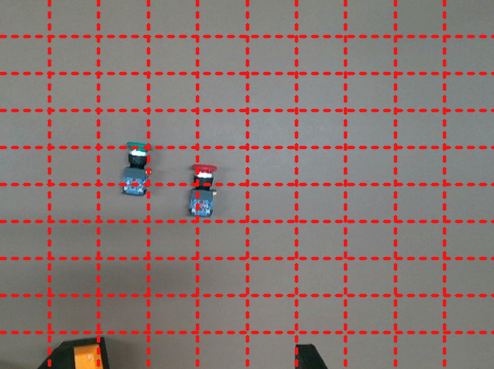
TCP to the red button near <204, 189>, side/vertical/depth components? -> 0.6 centimetres right, 5.3 centimetres up and 41.6 centimetres forward, relative to the hand.
